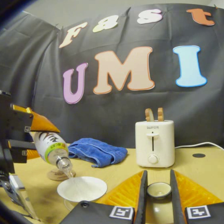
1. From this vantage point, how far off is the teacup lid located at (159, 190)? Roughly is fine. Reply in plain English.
The teacup lid located at (159, 190) is at a depth of 100 mm.
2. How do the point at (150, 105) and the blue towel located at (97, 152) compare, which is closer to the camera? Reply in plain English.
Of the point at (150, 105) and the blue towel located at (97, 152), nearest the camera position is the blue towel located at (97, 152).
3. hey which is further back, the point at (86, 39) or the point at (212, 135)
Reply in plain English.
For the point at (86, 39) versus the point at (212, 135), the deeper object is the point at (86, 39).
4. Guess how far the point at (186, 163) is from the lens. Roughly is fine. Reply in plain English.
The z-distance from the camera to the point at (186, 163) is 366 mm.
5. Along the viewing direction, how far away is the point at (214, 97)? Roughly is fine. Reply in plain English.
The estimated depth of the point at (214, 97) from the camera is 500 mm.
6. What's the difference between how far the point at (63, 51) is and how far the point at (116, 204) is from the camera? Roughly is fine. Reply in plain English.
The distance from the camera to the point at (63, 51) minus the distance to the point at (116, 204) comes out to 971 mm.
